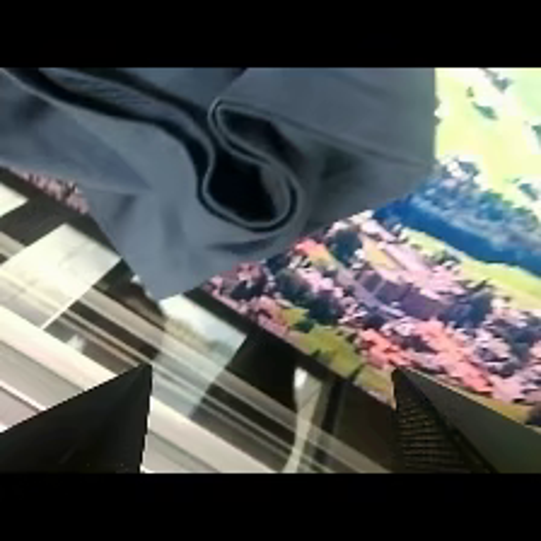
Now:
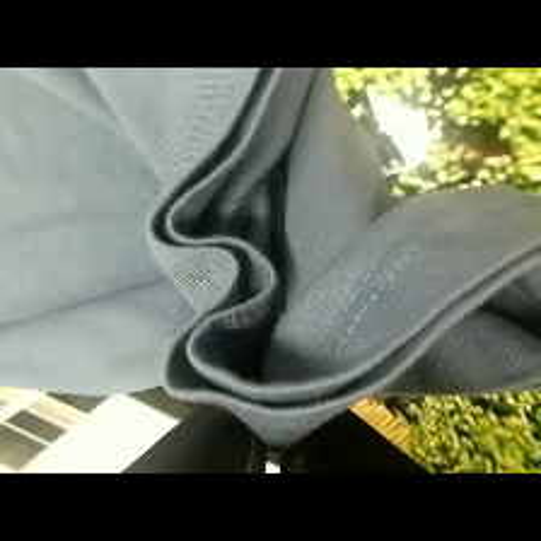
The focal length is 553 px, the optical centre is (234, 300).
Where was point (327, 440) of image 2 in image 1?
on the gripper
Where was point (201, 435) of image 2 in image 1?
on the gripper
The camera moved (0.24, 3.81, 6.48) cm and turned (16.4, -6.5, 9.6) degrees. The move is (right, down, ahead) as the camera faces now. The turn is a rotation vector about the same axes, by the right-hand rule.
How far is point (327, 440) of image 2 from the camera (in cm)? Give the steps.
Same point in image 1: it moves with the camera, so can't triangulate
Depth by eye ~ 11.4 cm
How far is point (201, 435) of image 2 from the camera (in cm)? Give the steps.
Same point in image 1: it moves with the camera, so can't triangulate
Depth by eye ~ 11.6 cm
